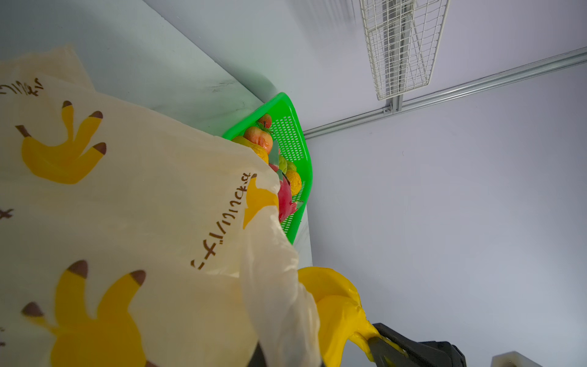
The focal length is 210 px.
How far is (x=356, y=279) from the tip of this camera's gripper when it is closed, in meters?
0.816

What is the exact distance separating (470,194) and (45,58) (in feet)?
3.231

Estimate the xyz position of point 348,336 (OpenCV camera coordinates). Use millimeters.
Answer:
(57, 139, 196)

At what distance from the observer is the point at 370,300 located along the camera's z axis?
77.2 cm

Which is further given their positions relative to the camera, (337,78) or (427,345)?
(337,78)

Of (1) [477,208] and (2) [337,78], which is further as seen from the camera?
(1) [477,208]

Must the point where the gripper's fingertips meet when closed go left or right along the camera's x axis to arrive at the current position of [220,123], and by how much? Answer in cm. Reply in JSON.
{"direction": "left", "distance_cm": 14.8}

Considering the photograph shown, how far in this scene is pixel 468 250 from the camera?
66.4 cm

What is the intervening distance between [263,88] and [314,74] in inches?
6.06

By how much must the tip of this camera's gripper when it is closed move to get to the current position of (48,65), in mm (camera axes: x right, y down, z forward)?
(-254, -165, 124)

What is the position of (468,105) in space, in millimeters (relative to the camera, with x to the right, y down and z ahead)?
(617, -242, 705)

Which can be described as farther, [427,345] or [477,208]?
[477,208]

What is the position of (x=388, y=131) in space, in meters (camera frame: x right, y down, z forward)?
(0.392, -0.178, 0.806)

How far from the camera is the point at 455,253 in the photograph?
0.677 metres

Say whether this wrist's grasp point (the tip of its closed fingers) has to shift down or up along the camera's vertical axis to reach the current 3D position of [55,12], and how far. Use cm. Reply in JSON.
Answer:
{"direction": "up", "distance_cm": 22.8}

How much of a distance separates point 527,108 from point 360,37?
607 millimetres

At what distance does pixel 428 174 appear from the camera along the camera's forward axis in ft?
2.410

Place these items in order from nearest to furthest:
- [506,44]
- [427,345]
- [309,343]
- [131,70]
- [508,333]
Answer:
1. [309,343]
2. [427,345]
3. [131,70]
4. [506,44]
5. [508,333]

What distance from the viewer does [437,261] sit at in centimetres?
69.6

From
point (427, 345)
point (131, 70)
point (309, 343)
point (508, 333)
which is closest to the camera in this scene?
point (309, 343)

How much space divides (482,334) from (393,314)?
0.801ft

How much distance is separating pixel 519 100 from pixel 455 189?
1.037 ft

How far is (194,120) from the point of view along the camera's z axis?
387 millimetres

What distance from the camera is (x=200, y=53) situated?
429 mm

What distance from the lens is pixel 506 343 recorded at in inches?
23.80

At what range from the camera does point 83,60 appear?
24.9cm

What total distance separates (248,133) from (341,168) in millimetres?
564
